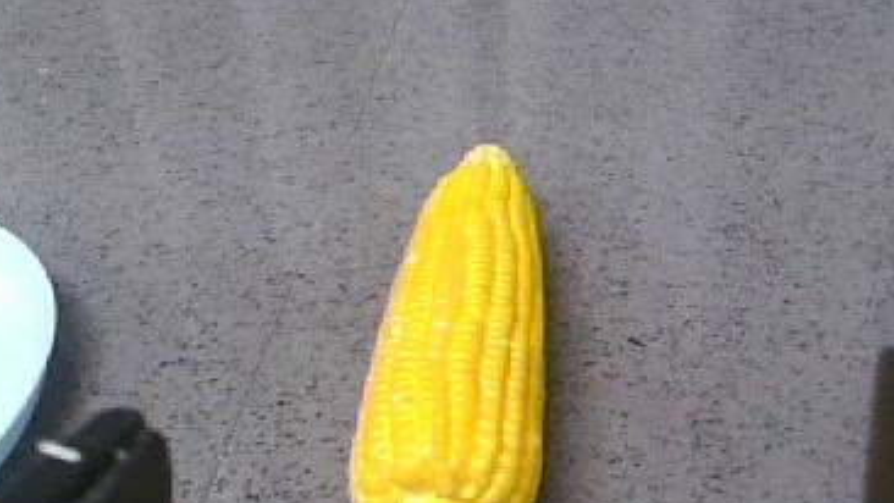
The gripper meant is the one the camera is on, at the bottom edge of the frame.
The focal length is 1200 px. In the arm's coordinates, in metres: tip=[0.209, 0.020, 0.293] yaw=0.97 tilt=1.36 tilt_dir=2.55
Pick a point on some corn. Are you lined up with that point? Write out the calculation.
Corn: at (448, 440)
Where the gripper would land if lowered vertically: below the picture
Offset right in the picture ≈ -0.026 m
Offset up in the picture ≈ 0.139 m
Picture right, in the arm's axes = (cos(yaw), sin(yaw)) = (cos(0.97), sin(0.97)) = (0.565, 0.825)
Picture up, in the arm's axes = (-sin(yaw), cos(yaw)) = (-0.825, 0.565)
Move = offset right · picture right + offset up · picture up = -0.026 · (0.565, 0.825) + 0.139 · (-0.825, 0.565) = (-0.129, 0.057) m
New position = tip + move = (0.209, 0.020) + (-0.129, 0.057) = (0.080, 0.077) m
Distance to move = √((-0.129)² + 0.057²) = 0.141 m
Lined up (within 0.02 m)? 0.141 ≥ 0.02, so no
